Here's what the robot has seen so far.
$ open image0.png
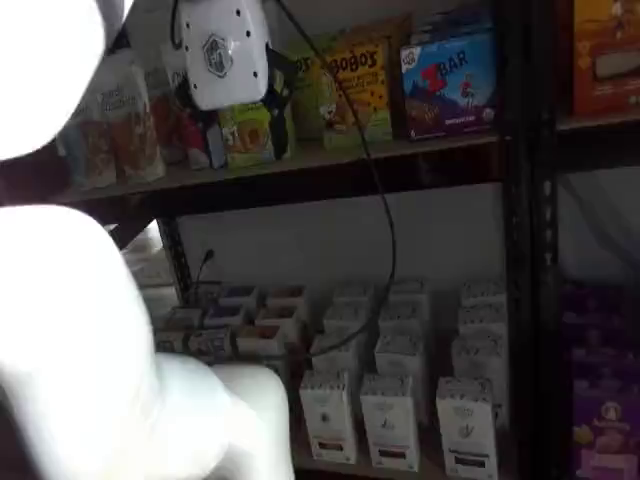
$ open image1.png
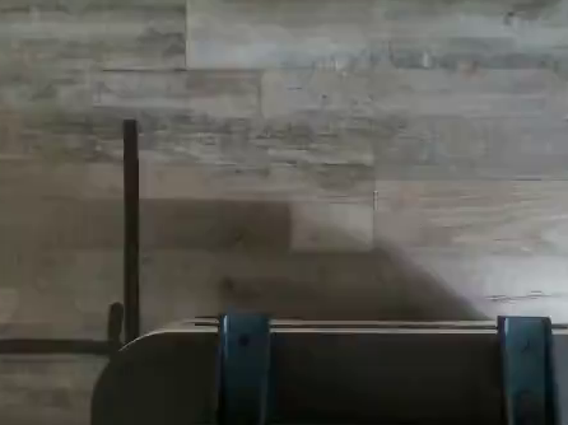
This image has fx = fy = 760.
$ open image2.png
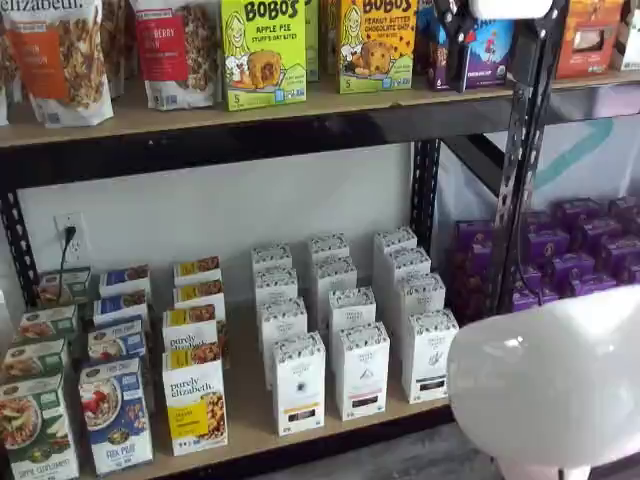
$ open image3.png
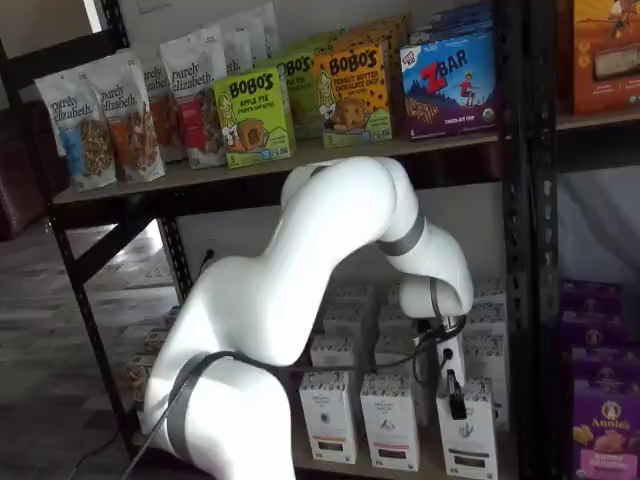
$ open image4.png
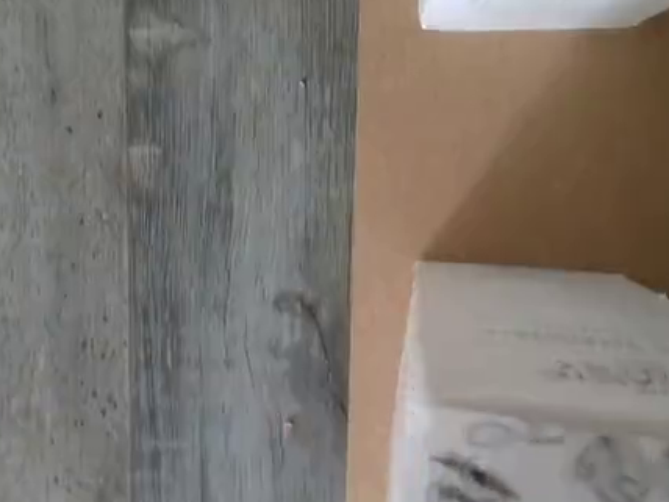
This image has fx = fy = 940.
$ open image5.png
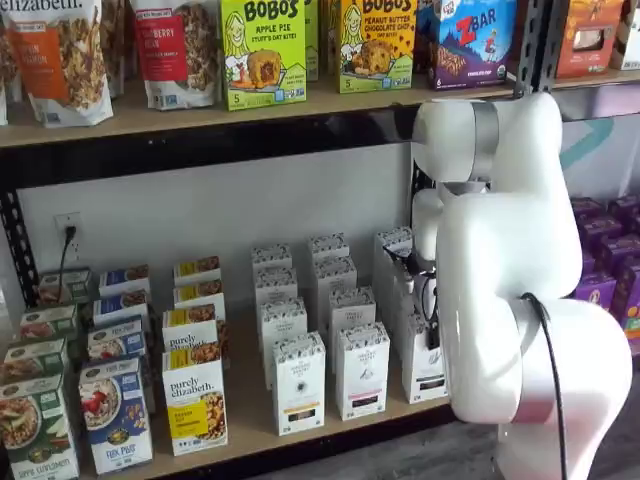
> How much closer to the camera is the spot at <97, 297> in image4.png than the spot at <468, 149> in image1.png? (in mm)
602 mm
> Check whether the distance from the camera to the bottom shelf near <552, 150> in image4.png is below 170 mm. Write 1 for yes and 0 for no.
0
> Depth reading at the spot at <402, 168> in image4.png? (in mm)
295 mm
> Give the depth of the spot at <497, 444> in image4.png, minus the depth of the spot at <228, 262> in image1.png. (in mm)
-889 mm
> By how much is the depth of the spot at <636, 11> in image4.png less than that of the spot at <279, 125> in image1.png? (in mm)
755 mm
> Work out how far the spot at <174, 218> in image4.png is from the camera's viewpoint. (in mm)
371 mm
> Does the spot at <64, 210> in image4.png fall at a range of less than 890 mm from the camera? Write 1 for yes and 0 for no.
1
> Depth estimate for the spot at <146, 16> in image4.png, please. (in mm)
363 mm
